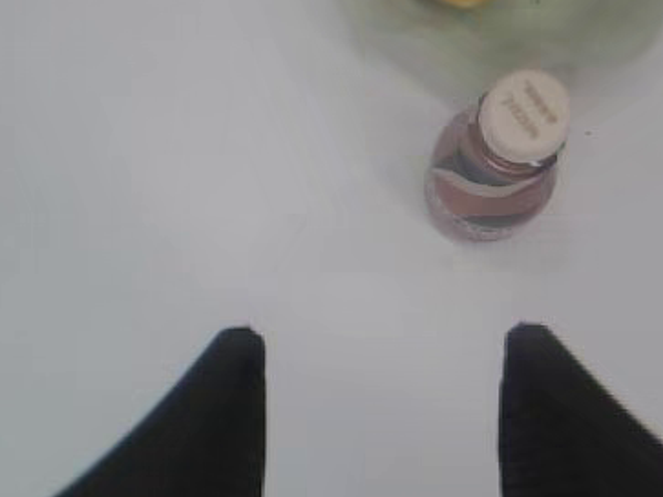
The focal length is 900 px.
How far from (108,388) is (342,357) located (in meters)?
0.119

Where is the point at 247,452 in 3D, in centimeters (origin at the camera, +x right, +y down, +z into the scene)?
(-1.0, 2.4, 10.9)

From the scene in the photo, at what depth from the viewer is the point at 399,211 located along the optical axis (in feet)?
1.552

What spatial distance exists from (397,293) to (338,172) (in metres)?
0.071

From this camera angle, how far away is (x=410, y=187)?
1.556 ft

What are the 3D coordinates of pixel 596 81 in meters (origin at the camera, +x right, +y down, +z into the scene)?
(0.144, -0.090, 0.477)

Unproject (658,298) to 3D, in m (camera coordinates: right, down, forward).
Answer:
(0.168, 0.026, 0.462)

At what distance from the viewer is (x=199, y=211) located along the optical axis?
47.9 cm

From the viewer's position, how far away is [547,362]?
0.349 ft

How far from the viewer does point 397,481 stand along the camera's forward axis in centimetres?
45.8

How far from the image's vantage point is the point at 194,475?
8.6cm

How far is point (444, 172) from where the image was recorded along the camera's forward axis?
1.263 feet

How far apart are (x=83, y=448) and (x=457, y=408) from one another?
18.8cm

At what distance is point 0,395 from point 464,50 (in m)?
0.295

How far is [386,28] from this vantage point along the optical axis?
1.436 ft

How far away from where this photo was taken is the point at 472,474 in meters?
0.457

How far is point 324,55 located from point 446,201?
132 mm

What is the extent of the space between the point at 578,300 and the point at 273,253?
160 millimetres
